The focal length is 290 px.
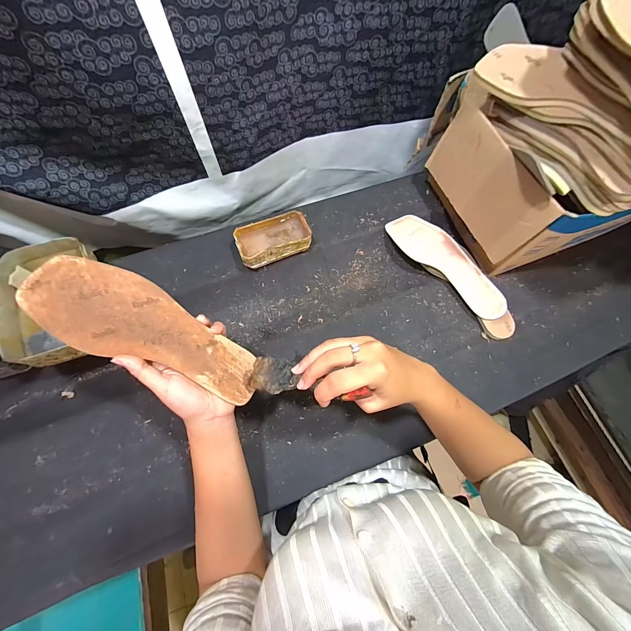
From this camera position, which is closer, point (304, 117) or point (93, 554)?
point (93, 554)

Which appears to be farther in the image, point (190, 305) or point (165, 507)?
point (190, 305)

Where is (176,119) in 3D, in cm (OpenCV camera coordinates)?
(-23.7, -33.4, 50.0)

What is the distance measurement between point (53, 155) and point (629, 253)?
3.454 ft

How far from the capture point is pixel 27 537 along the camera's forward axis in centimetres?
38.5

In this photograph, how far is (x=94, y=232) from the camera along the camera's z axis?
73.2 cm

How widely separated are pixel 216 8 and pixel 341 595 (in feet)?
2.196

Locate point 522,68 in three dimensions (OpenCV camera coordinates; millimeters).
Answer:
(279, -333, 396)

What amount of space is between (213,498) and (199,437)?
73mm

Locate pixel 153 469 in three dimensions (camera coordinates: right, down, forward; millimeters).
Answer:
(-229, 218, 417)

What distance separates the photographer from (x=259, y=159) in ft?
2.140

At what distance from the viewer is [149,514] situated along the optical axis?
39.8cm

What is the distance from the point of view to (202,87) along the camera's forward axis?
0.476m

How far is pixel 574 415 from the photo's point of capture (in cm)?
88.0

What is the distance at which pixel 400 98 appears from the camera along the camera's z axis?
2.131 ft

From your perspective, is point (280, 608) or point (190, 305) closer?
point (280, 608)

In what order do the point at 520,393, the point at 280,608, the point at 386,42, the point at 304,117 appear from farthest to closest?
the point at 304,117 > the point at 386,42 > the point at 520,393 > the point at 280,608

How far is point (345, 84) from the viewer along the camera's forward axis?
1.944 feet

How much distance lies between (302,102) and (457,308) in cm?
51.0

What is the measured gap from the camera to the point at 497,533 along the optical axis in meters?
0.249

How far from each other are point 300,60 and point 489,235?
45.1cm

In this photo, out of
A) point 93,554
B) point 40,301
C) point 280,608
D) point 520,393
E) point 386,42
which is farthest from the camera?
point 386,42

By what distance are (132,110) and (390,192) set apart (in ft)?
1.532
